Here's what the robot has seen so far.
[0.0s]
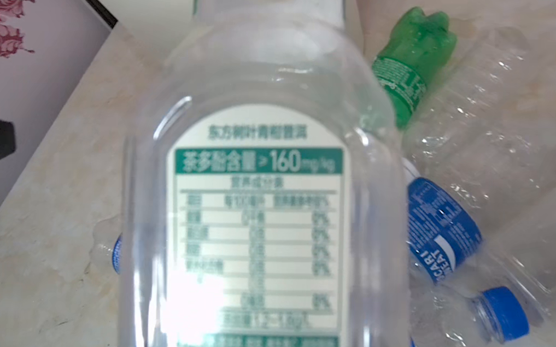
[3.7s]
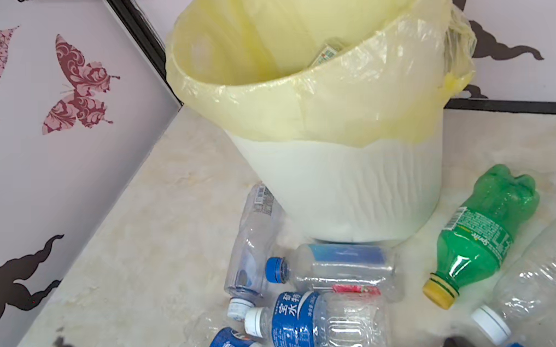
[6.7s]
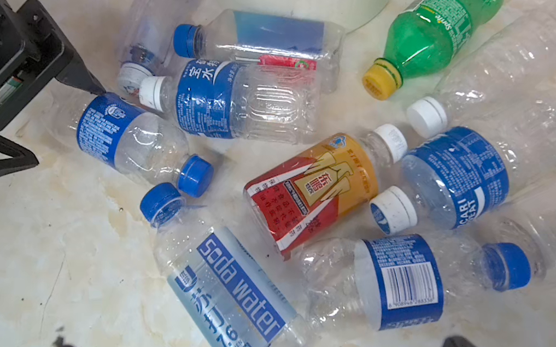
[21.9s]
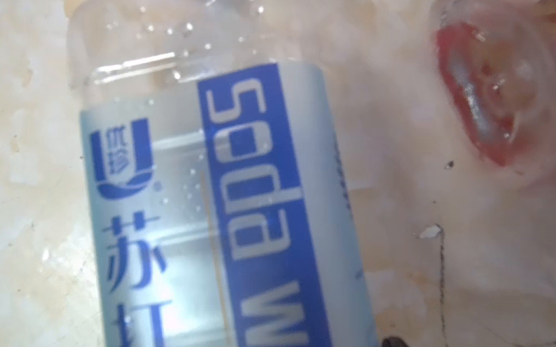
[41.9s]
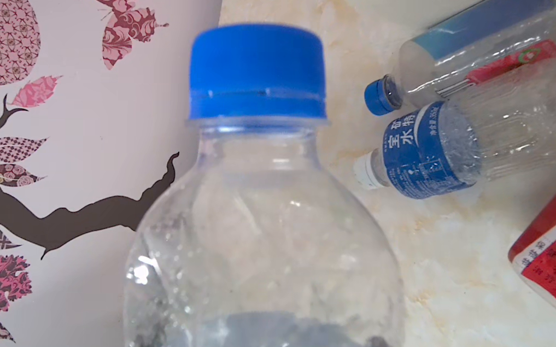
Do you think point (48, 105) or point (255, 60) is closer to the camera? point (255, 60)
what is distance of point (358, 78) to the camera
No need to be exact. 402 mm
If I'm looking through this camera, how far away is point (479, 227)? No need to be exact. 293 mm
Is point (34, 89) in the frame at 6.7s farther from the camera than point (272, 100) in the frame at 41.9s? yep
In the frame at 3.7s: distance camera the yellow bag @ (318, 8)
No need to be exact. 472 mm
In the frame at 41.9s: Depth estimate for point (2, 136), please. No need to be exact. 547 mm
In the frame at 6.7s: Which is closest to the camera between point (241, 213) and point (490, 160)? point (490, 160)
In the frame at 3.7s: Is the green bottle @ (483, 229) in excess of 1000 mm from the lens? nope
